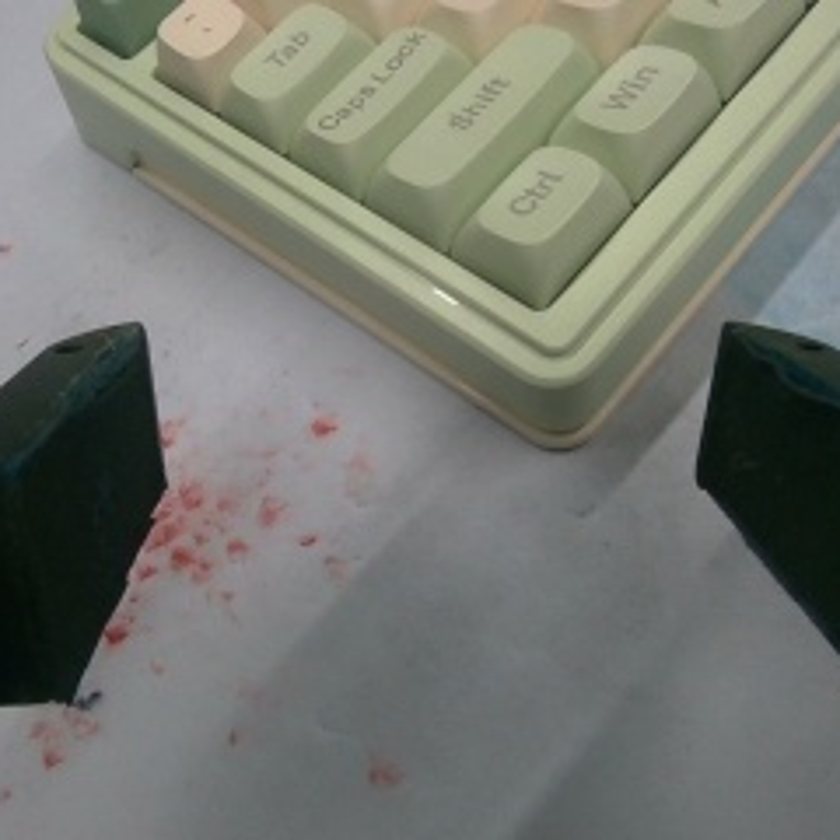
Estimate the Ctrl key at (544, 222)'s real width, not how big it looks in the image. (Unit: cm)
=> 2.2 cm, roughly.
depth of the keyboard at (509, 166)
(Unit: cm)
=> Maybe 11.9 cm.
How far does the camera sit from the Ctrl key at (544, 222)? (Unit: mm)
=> It's about 108 mm away.
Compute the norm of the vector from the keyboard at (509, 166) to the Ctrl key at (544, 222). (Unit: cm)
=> Estimated: 1.6 cm.
